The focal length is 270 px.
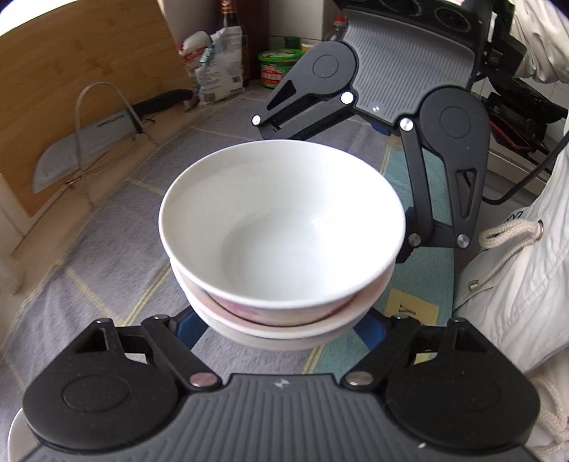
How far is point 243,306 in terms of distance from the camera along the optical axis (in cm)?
8.0

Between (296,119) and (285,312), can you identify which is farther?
(296,119)

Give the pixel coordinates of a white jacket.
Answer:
[516, 284]

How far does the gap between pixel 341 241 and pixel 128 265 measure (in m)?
0.211

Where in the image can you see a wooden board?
[71, 89]

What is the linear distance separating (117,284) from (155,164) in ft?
0.640

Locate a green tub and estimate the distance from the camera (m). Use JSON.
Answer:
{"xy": [277, 68], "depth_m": 0.473}

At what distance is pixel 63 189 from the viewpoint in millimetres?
316

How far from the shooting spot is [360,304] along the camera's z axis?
0.091m

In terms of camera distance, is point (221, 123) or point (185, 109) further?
point (185, 109)

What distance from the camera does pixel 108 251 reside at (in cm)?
24.6

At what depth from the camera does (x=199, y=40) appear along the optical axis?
1.367 ft

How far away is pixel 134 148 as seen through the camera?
375 millimetres

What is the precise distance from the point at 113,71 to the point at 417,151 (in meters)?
0.397

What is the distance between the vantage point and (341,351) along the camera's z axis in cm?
18.7

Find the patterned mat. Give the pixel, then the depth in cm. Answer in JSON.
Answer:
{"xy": [107, 249], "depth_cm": 24.8}

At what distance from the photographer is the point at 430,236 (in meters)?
0.125

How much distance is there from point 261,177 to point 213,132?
29.7 centimetres

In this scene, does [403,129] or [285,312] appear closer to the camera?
[285,312]

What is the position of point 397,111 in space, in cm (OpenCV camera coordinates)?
(6.2, -6.9, 12.2)

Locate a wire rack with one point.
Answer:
(82, 149)

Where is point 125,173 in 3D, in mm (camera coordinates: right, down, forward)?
(-230, -95, 332)
